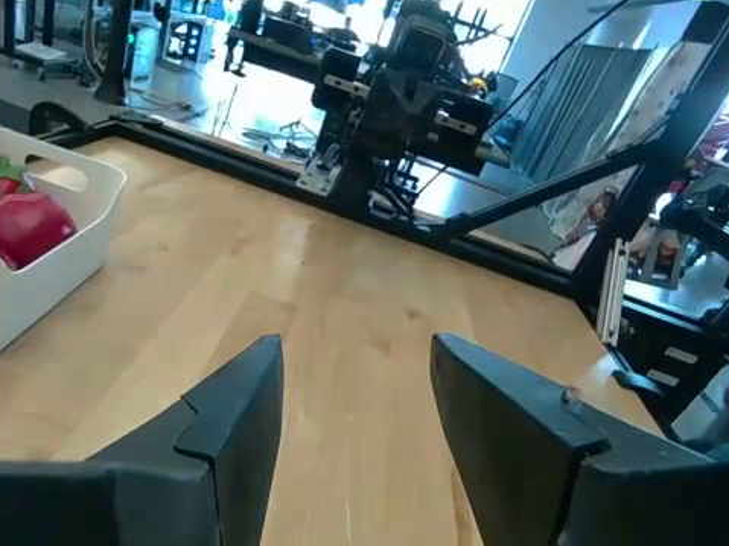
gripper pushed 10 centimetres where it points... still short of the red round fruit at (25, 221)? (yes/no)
Yes.

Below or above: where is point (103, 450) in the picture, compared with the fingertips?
Below.

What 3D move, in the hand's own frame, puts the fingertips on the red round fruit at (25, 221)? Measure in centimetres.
Left by 20.6 centimetres, down by 2.4 centimetres, forward by 23.3 centimetres.

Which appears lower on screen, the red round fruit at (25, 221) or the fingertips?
The fingertips.

